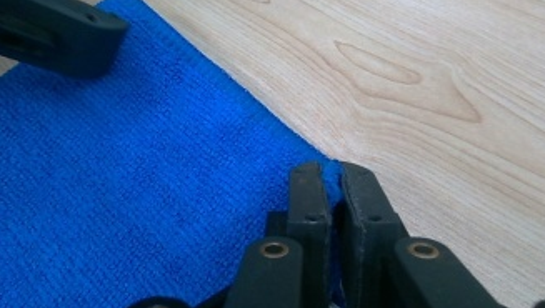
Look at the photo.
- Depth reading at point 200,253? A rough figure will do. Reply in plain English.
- Looks like 9 cm.
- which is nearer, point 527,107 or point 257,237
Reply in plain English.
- Point 257,237, it seems.
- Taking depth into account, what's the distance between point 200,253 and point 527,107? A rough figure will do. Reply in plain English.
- About 12 cm.
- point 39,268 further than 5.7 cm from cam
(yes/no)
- yes
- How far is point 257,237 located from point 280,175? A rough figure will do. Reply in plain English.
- They're about 2 cm apart.
